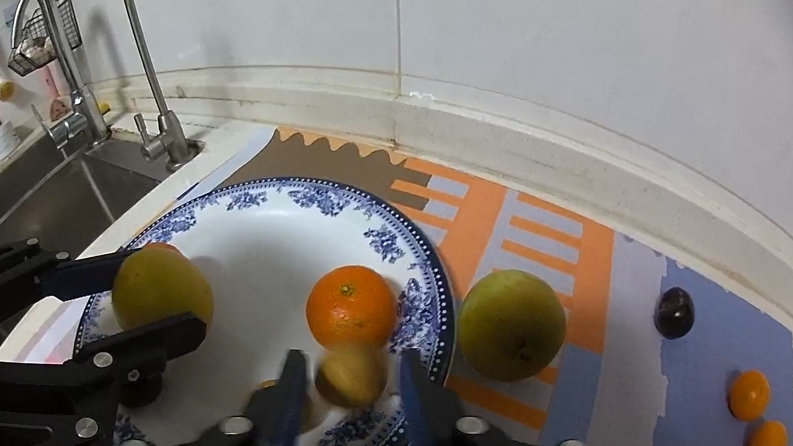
1. Suppose a coordinate system puts the small yellow fruit at (353, 374) at a lower x than the yellow-green pear. Toward which image side, left or right, does x increase?
left
2. Scanning the photo from top to bottom, do you reach the small yellow fruit at (353, 374) after the yellow-green pear?
yes
3. In the horizontal range covered by the small yellow fruit at (353, 374) and the yellow-green pear, is the small yellow fruit at (353, 374) at the left or right end?
right
4. For a narrow frame that holds only half the photo, right or left, which half should go in so the part of the steel sink at (62, 191) is included?
left
5. Is the right half of the image free of the part of the steel sink at (62, 191)?
yes
